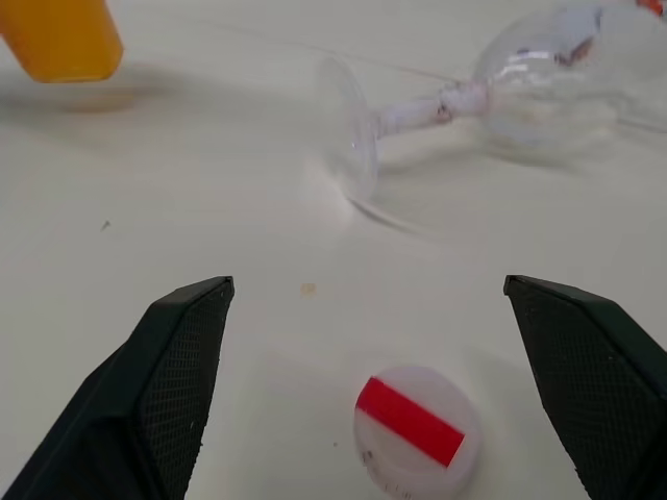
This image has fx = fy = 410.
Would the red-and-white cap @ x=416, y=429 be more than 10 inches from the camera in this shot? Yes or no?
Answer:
no
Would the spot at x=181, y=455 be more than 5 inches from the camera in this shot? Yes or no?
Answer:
no
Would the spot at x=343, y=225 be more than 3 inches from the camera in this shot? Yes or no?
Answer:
yes
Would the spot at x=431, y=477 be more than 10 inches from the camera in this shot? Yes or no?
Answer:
no
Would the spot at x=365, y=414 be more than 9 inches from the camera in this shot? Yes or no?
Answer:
no
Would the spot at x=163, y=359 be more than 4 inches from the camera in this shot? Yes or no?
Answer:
no
